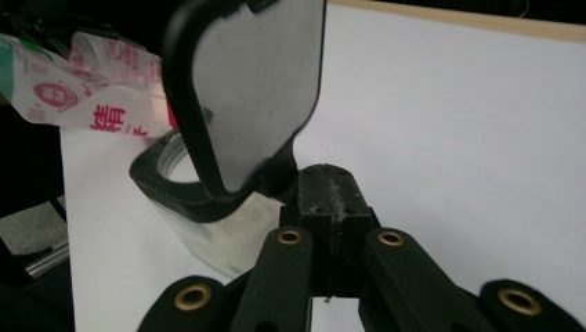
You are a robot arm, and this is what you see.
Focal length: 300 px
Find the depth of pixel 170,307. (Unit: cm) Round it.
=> 5 cm
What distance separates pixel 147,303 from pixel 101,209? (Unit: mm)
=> 125 mm
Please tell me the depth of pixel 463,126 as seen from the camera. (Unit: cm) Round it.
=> 25 cm
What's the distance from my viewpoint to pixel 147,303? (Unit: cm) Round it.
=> 19 cm
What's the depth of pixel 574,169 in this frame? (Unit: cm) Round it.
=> 20 cm
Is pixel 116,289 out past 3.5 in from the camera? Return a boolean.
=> true
